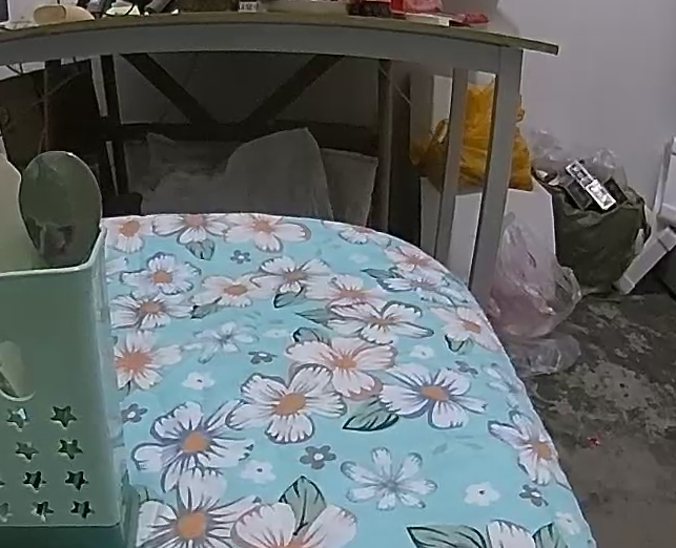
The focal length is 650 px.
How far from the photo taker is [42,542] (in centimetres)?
24.6

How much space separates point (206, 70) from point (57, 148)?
18.76 inches

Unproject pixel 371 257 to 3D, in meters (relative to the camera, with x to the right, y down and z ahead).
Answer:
(0.031, -0.015, 0.597)

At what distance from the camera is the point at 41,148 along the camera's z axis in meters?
1.602

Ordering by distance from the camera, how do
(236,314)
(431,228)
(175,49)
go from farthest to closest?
(431,228), (175,49), (236,314)

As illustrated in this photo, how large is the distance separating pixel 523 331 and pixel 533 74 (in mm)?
977

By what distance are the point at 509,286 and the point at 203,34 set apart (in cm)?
97.7

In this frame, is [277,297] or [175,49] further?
[175,49]

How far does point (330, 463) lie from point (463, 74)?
1.156 metres

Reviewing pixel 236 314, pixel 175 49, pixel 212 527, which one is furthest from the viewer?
pixel 175 49

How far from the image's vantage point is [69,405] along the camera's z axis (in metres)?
0.226

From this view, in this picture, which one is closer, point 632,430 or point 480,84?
point 632,430

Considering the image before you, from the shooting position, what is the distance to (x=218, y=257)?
56.0cm

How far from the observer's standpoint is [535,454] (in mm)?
360

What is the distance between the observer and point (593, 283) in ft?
6.270

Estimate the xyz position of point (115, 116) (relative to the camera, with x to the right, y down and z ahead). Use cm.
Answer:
(-69.1, -54.4, 199.7)

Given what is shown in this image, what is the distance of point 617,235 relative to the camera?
6.072 feet

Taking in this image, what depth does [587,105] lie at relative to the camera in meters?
2.063

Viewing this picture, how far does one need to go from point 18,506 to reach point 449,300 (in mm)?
386

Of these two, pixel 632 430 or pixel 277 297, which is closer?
pixel 277 297

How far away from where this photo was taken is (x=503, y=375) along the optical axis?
445 mm

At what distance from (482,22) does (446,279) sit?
1.047 metres

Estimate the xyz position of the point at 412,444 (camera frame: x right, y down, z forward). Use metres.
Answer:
(0.042, 0.091, 0.345)
